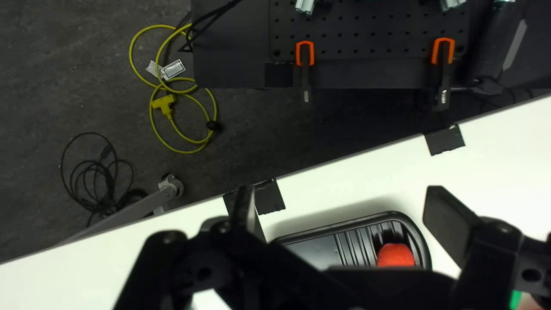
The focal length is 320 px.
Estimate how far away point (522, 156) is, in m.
0.457
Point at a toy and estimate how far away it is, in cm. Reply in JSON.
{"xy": [395, 255], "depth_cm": 47.0}
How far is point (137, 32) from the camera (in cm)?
141.3
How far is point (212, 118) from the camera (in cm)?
141.5
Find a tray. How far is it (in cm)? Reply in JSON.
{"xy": [310, 249], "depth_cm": 53.9}
